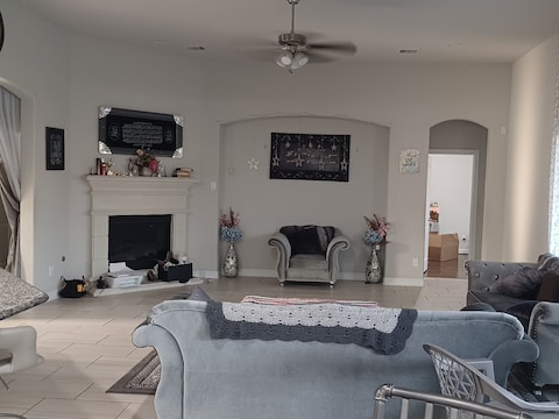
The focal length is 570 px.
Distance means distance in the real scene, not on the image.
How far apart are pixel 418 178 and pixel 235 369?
5.82 metres

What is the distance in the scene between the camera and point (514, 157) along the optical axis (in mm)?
7559

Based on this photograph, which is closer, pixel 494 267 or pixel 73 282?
pixel 494 267

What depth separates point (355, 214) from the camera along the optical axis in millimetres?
8499

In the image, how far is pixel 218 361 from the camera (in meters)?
2.91

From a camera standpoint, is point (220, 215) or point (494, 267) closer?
point (494, 267)

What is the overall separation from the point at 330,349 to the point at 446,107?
5980 mm

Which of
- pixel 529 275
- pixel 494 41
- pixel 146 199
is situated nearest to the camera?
pixel 529 275

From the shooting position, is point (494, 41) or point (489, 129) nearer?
point (494, 41)

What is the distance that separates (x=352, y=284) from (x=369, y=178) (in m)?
1.59

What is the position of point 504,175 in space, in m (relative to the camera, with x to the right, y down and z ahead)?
(3.18, -0.48, 7.95)

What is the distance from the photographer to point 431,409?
1.53m

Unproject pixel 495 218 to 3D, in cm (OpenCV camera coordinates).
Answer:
(309, 12, 806)

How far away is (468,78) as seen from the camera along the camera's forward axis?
7.98 metres

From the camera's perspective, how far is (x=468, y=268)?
18.9ft

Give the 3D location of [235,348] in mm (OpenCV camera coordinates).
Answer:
(-218, 698, 2894)

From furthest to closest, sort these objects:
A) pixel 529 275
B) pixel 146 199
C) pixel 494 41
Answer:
pixel 146 199 → pixel 494 41 → pixel 529 275

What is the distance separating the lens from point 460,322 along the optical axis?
2.80 meters

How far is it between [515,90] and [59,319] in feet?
20.7

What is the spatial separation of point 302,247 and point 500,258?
282 centimetres

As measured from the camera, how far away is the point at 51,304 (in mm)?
6578

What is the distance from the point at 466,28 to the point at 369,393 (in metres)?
4.57

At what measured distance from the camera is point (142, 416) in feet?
11.8
